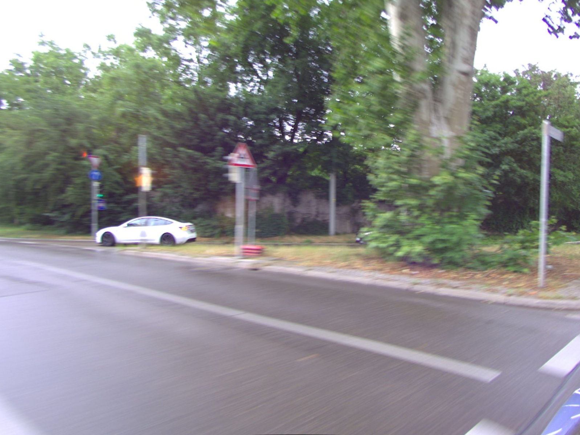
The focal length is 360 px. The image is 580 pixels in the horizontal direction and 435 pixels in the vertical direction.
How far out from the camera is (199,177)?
1959cm

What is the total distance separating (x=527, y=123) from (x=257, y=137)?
55.6 ft

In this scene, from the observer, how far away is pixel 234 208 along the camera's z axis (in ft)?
68.9

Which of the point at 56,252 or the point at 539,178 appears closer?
the point at 56,252

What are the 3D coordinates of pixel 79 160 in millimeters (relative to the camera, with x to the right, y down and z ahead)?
(-12674, -3342, 21981)

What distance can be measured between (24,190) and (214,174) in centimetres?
1411

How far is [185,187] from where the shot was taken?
21946 mm

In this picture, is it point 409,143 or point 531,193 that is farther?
point 531,193

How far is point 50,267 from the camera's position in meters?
10.0

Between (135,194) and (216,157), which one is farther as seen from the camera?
(135,194)

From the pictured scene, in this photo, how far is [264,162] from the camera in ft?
66.2

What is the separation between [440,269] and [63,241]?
1917 centimetres

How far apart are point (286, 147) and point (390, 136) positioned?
11690 millimetres

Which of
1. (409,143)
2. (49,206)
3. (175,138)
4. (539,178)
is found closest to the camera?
(409,143)

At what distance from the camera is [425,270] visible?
331 inches

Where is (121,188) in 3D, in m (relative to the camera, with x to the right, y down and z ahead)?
(-11.13, -1.84, 24.05)

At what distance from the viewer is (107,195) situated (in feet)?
79.7

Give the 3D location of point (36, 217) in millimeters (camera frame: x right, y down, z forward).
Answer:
(-19078, -22, 27494)

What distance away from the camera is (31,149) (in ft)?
70.8

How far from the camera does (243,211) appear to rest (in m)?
20.7

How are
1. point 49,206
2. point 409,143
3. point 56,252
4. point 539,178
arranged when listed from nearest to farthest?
point 409,143 → point 56,252 → point 539,178 → point 49,206

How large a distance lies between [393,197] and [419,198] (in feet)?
2.80

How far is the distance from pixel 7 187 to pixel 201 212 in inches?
486
